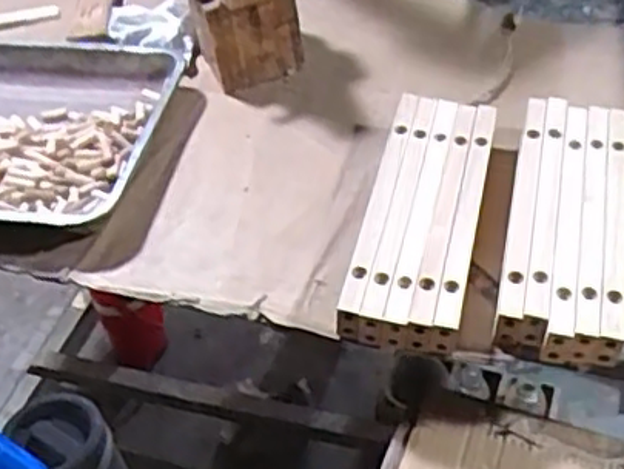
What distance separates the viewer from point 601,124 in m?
0.829

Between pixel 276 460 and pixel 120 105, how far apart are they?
783 millimetres

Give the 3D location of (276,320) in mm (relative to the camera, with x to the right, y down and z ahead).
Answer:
(-31, 74, 758)

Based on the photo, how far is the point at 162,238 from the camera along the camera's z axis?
2.787ft

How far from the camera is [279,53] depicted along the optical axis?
3.161 ft

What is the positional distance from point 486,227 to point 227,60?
14.23 inches

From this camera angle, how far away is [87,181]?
892mm

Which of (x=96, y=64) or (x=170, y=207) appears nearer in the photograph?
(x=170, y=207)

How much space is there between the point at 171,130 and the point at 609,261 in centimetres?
49.5

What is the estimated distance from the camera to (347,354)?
5.603 ft

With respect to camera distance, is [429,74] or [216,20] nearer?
[216,20]

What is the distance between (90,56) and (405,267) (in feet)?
1.635

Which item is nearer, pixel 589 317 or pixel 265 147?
pixel 589 317

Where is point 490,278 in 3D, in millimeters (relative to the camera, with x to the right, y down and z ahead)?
(158, 39, 764)

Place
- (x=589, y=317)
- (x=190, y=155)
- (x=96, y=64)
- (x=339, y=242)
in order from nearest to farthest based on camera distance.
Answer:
(x=589, y=317), (x=339, y=242), (x=190, y=155), (x=96, y=64)

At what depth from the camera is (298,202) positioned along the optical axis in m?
0.889

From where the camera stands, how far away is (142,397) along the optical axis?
158.1cm

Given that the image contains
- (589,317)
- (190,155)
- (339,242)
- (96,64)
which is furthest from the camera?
(96,64)

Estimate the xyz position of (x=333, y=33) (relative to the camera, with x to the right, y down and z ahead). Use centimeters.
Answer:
(2.8, -26.0, 112.5)

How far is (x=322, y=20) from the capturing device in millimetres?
1117

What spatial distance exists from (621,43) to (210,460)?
100.3 centimetres

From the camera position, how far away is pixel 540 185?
2.616 feet

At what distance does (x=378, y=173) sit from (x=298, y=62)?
195mm
